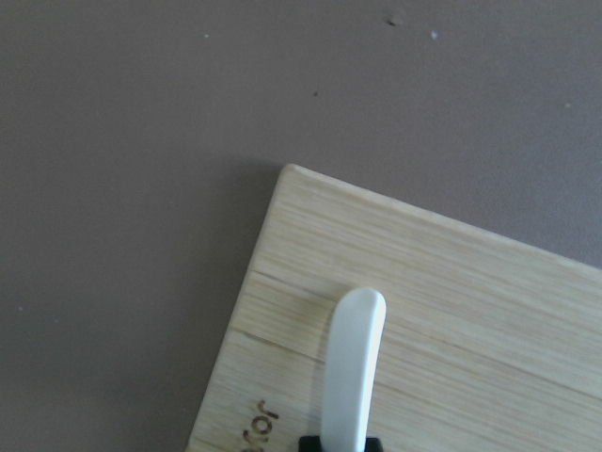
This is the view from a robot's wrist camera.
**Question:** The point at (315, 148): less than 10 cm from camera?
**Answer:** No

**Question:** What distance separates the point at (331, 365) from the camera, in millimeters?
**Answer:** Depth: 142 mm.

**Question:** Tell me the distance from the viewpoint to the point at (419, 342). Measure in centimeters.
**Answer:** It's 15 cm away.

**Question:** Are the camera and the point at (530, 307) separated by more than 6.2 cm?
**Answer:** Yes

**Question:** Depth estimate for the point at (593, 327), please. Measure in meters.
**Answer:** I'd estimate 0.15 m.

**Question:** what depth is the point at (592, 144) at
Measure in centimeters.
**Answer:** It's 16 cm away.

